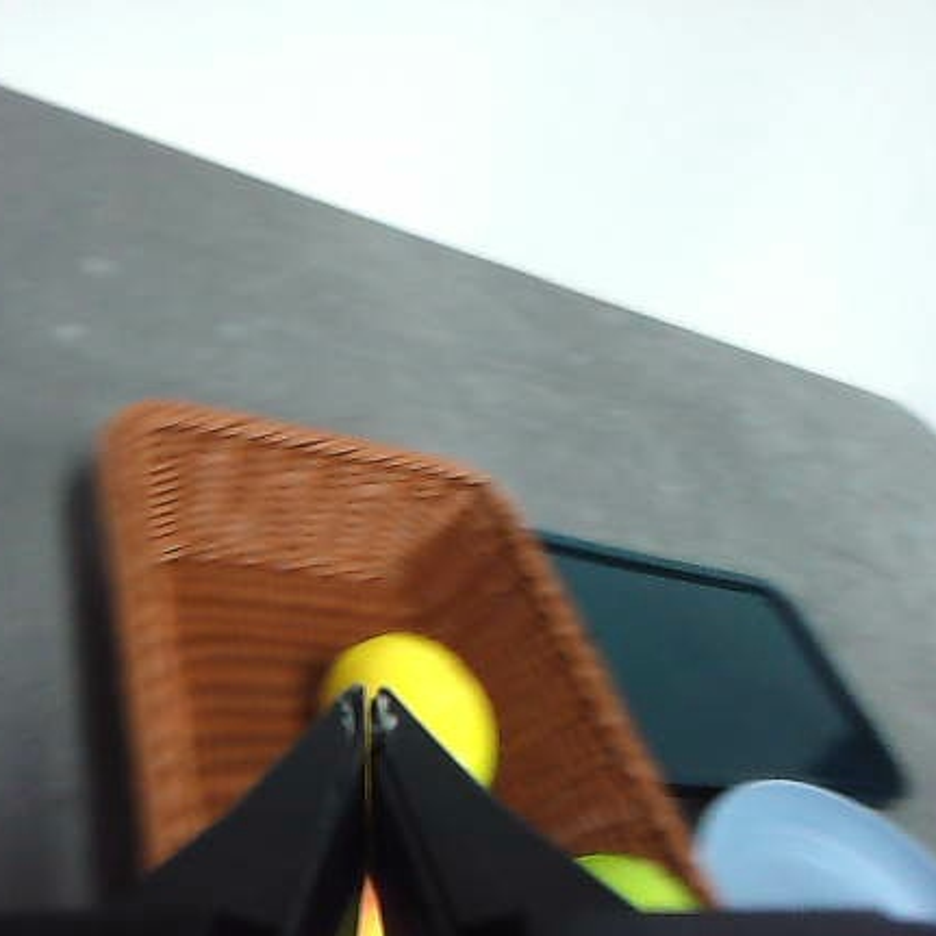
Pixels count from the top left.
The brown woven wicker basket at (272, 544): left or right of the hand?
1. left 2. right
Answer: 1. left
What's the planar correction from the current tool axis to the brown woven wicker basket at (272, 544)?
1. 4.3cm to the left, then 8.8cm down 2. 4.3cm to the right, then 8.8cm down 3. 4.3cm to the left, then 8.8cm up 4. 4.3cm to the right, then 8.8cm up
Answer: 1. 4.3cm to the left, then 8.8cm down
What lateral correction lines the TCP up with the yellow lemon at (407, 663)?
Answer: 1.3cm to the right
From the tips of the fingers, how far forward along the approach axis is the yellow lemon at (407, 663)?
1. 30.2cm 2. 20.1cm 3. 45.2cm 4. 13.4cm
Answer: 2. 20.1cm
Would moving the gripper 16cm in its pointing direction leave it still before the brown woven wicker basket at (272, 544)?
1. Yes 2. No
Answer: 1. Yes
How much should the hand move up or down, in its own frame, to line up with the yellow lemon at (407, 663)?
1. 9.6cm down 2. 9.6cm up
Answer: 1. 9.6cm down
